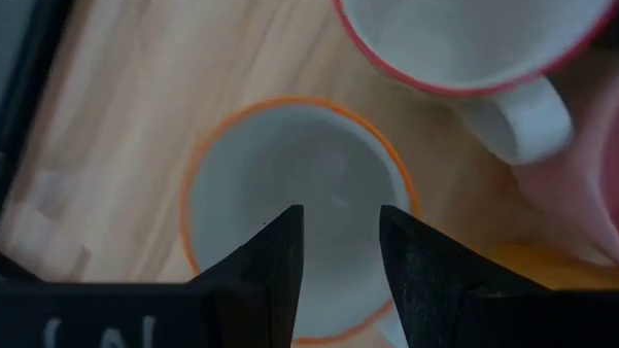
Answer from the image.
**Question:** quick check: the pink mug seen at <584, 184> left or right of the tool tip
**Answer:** I'm going with right.

